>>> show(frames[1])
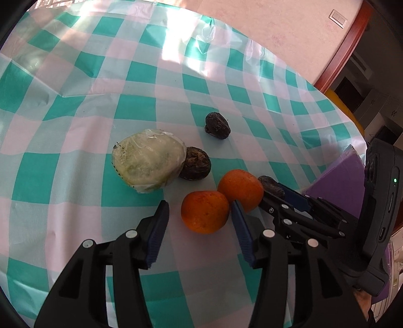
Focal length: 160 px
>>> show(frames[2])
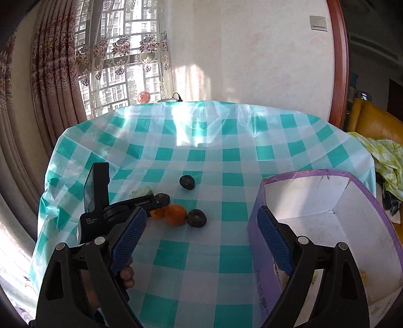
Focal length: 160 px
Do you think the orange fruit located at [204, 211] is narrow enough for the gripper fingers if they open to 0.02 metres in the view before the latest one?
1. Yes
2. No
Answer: 2
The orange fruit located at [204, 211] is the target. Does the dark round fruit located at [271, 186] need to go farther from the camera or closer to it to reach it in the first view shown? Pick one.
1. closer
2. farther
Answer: 1
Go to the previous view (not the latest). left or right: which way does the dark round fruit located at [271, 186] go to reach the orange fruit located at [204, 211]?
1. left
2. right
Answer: 1
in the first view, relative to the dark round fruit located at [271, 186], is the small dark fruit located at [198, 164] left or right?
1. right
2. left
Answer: 2
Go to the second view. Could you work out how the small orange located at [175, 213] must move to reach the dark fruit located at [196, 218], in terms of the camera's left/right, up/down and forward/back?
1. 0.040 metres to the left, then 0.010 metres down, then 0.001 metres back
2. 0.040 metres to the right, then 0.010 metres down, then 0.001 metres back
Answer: 2
